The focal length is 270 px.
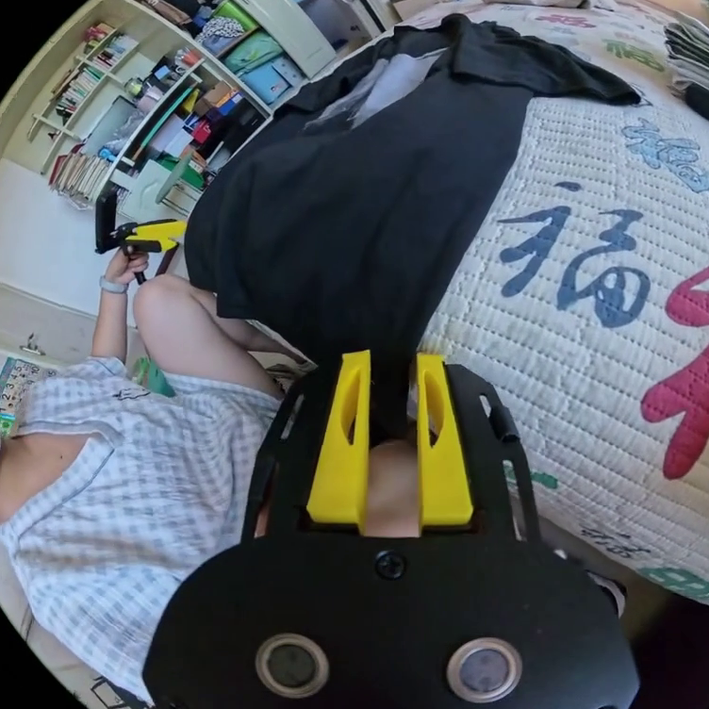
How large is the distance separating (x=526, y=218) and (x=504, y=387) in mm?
107

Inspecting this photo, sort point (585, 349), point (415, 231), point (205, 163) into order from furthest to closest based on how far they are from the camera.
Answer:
point (205, 163)
point (415, 231)
point (585, 349)

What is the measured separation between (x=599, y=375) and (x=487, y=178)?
14.9 cm

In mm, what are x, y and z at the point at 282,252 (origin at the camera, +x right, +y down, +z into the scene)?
(-77, -106, 264)

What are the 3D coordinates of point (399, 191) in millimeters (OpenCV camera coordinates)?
(33, -131, 189)

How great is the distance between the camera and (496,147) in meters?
0.15

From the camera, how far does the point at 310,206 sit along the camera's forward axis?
24.2 centimetres

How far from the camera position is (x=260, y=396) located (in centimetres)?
53.1

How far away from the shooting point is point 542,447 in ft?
0.38

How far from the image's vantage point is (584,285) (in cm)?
10.4

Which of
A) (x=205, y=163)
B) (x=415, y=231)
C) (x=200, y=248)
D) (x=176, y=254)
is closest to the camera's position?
(x=415, y=231)

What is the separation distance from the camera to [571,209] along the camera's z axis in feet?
0.38

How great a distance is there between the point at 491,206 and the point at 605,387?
0.13 meters

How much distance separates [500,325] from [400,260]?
84mm

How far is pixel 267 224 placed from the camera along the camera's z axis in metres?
0.28

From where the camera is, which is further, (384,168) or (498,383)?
(384,168)

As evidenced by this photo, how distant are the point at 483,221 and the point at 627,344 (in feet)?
0.38

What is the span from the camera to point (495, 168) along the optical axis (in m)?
0.15

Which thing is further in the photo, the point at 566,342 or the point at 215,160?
the point at 215,160

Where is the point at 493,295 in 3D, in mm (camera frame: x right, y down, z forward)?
(78, -34, 134)

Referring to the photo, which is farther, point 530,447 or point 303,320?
point 303,320

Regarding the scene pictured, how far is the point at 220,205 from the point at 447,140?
0.34 metres

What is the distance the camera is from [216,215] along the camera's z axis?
357mm
